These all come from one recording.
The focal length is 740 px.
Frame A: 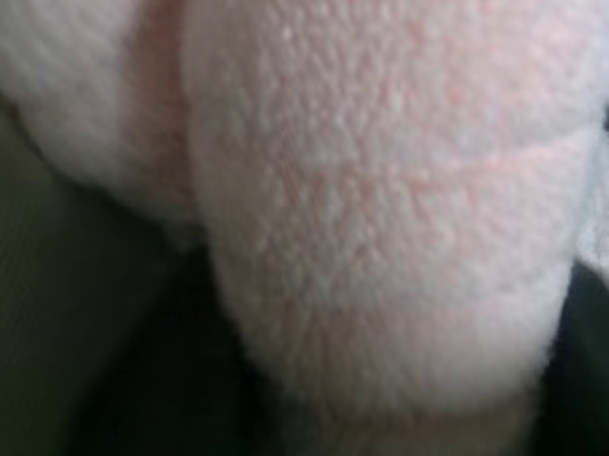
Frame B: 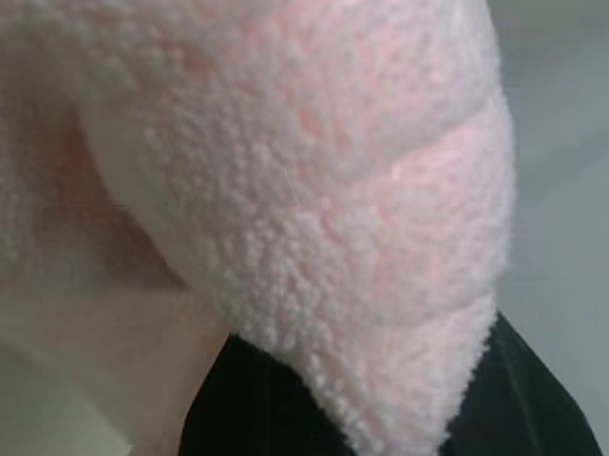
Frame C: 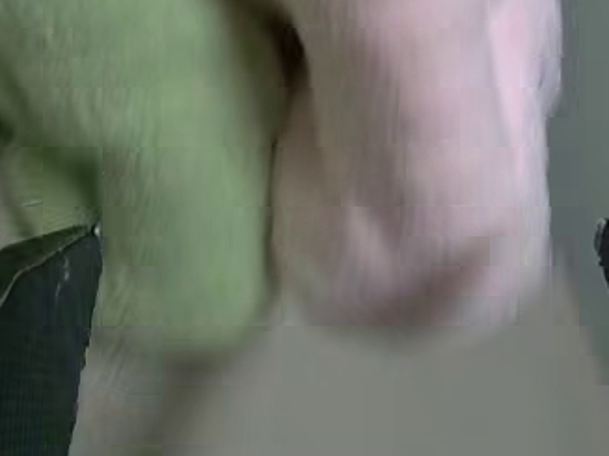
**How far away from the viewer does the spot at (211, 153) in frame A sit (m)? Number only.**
0.061

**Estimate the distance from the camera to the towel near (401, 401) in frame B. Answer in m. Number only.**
0.062

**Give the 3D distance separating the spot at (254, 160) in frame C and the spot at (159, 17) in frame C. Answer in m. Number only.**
0.028

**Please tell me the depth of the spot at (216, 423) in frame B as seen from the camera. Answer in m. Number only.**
0.062

